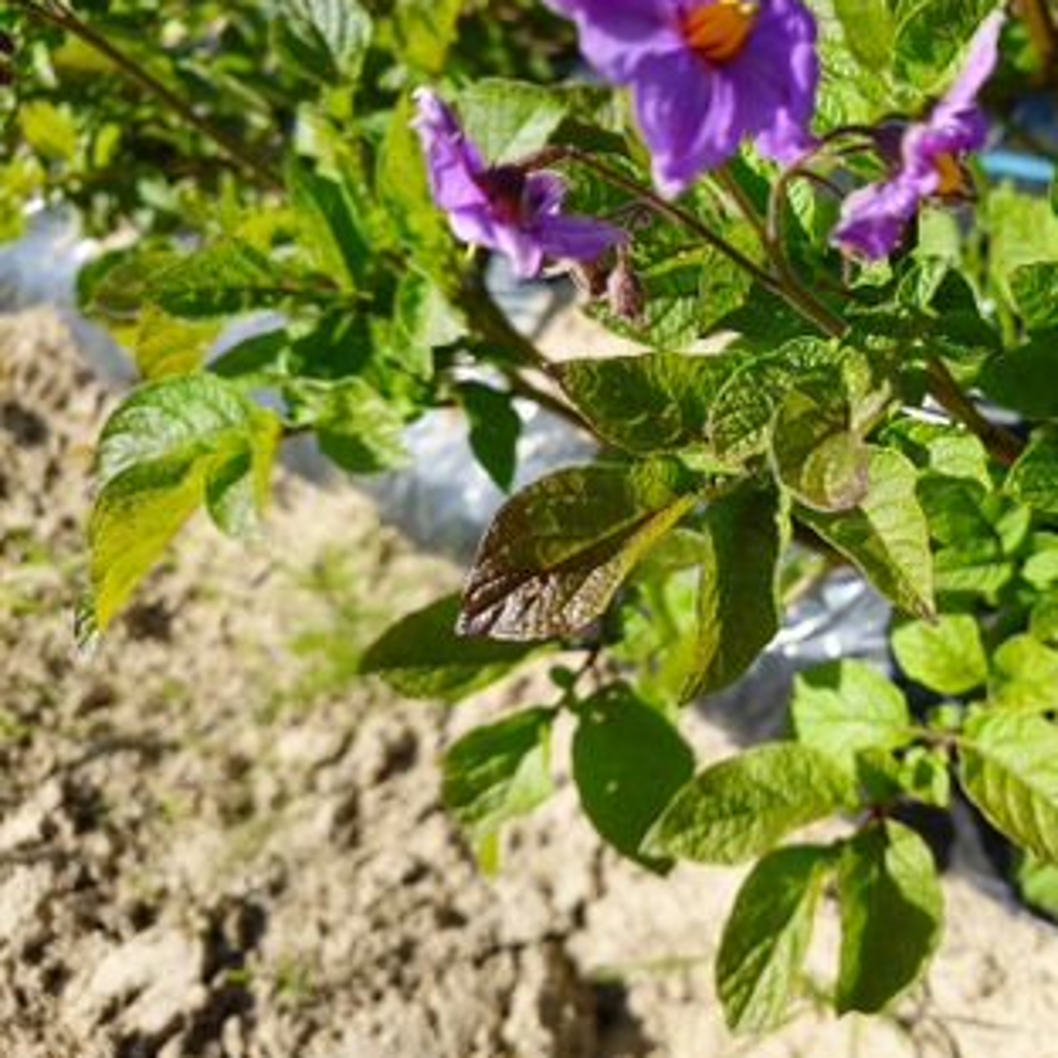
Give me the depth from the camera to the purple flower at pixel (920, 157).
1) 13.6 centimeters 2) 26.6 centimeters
2
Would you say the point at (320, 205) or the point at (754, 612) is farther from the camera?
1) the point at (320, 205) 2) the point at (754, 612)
1
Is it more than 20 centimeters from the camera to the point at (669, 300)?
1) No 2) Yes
2
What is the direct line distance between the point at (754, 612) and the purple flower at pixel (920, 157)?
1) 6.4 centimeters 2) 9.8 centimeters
1
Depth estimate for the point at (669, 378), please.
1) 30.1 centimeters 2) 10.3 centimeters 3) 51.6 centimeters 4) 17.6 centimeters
1
